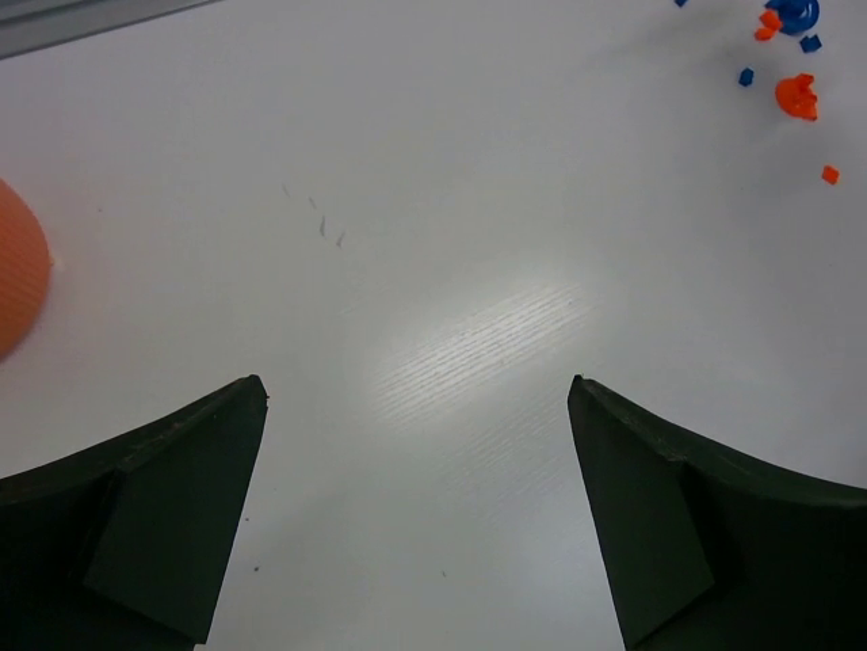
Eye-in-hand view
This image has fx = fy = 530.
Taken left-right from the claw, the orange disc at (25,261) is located 240 mm left.
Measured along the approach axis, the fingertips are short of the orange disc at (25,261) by 153 mm.
